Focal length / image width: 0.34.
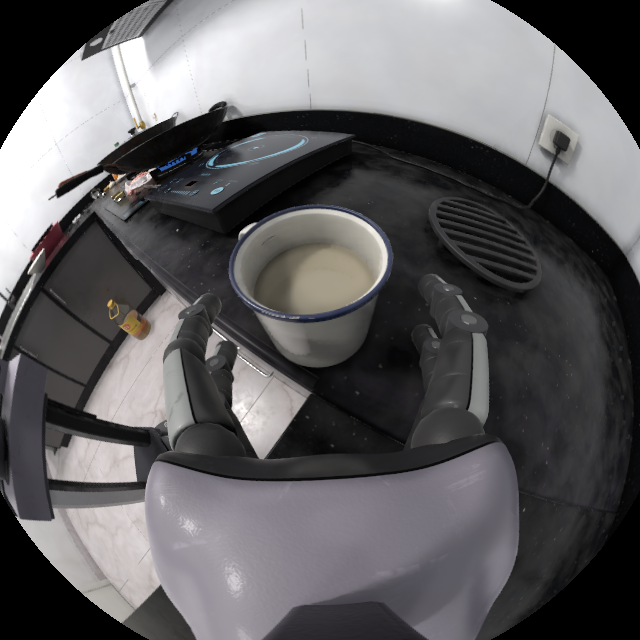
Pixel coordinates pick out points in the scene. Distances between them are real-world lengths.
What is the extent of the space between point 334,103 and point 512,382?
2.280 ft

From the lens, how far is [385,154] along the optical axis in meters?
0.381

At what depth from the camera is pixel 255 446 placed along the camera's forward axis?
81.0 centimetres

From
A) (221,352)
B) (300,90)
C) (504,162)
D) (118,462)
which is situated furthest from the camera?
(118,462)

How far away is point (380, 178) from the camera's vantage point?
0.311 metres

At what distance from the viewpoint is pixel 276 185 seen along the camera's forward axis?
0.263 meters

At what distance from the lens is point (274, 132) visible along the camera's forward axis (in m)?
0.391

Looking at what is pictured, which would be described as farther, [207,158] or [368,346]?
[207,158]

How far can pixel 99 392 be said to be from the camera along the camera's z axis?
91.9cm

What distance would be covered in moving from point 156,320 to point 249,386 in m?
0.853

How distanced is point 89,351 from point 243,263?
5.382ft

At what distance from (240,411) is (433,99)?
126.4 cm

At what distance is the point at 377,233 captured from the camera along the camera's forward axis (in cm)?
11.7

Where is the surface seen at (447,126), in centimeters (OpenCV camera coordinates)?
(29.1, -44.1, 29.6)

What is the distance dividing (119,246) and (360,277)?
4.720 ft

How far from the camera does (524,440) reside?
0.109 meters

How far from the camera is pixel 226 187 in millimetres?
224

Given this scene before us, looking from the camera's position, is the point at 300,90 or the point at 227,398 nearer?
the point at 227,398

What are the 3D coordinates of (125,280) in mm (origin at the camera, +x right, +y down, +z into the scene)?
(-1211, -246, 966)

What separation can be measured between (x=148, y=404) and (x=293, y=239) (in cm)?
131.9

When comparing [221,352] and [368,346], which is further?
[368,346]

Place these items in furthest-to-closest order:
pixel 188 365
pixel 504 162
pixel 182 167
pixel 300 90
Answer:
pixel 182 167 → pixel 300 90 → pixel 504 162 → pixel 188 365

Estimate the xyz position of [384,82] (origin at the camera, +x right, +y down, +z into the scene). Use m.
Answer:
(0.151, -0.555, 0.274)
